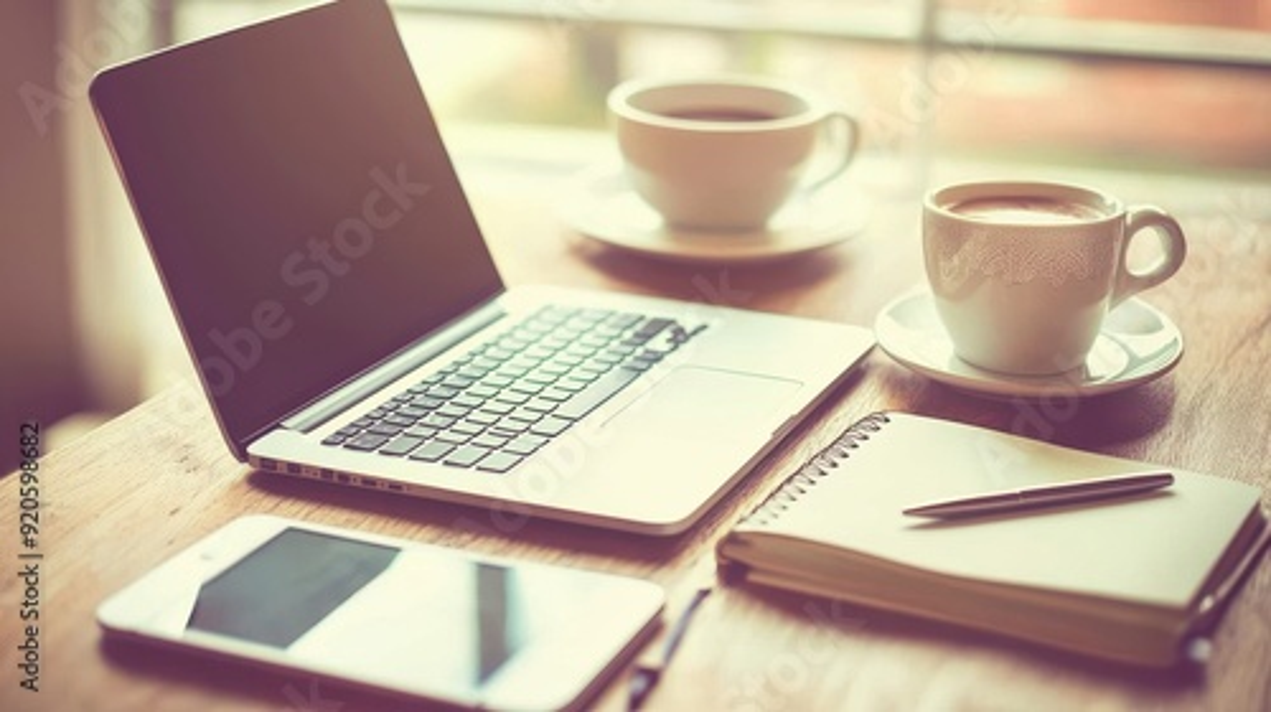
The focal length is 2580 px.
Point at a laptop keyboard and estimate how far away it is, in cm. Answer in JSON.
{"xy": [517, 390], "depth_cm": 119.6}
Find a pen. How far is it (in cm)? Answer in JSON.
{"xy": [1043, 497], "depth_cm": 107.0}
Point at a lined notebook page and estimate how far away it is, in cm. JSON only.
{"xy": [1020, 542], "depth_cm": 104.1}
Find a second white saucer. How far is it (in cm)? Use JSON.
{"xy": [662, 240], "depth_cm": 140.4}
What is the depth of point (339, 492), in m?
1.121
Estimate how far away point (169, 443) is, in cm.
117.4
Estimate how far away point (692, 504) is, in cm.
108.3
